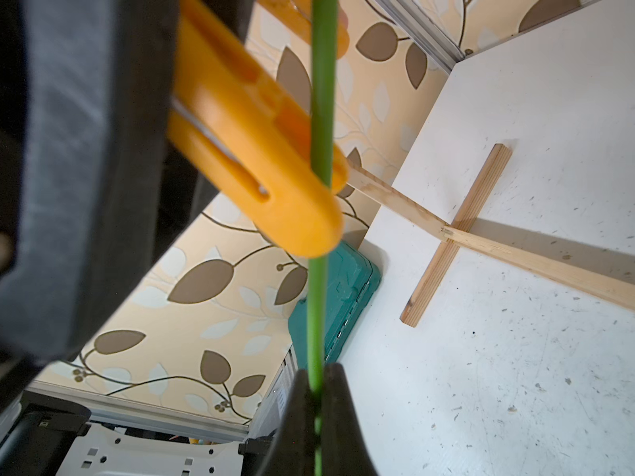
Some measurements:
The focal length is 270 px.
Prompt: I'm trying to figure out if the spot at 591,252 or the spot at 439,292 is closer to the camera. Which? Answer in a sentence.
Response: The spot at 591,252 is closest.

Prompt: Does the camera see the spot at 598,370 at a greater distance than the spot at 348,130?
Response: no

Prompt: In this picture, how far from the camera is the spot at 19,392? Tell me briefly.
Response: Around 6.1 cm.

Prompt: Is it the case that the spot at 518,391 is closer to the camera than the spot at 591,277?
Response: no

Prompt: Find the distance between the spot at 348,130 and the spot at 518,391. Tell me briefly.
Response: About 51.8 cm, straight-line.

